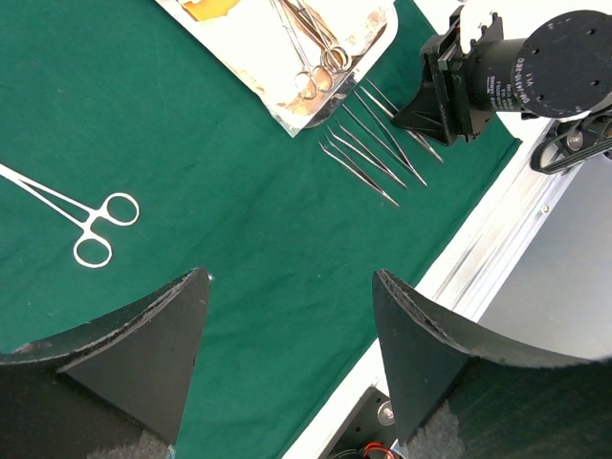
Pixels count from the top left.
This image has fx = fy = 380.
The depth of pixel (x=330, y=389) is 16.4 inches.
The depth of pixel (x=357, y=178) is 16.2 inches.
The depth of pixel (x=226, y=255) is 14.6 inches.
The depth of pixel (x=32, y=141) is 12.4 inches.
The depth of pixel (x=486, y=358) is 2.5 inches.
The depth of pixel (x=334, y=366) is 16.4 inches.
